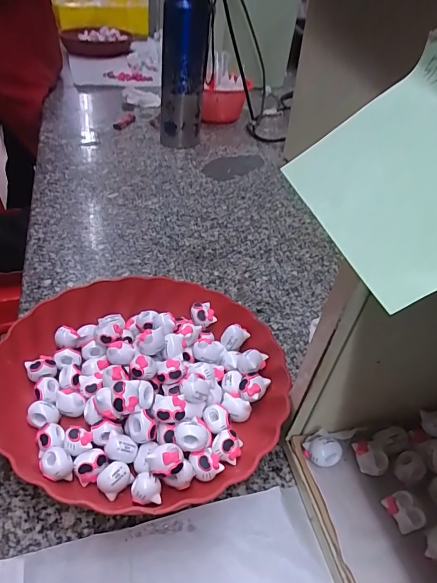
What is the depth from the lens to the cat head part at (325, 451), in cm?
32.0
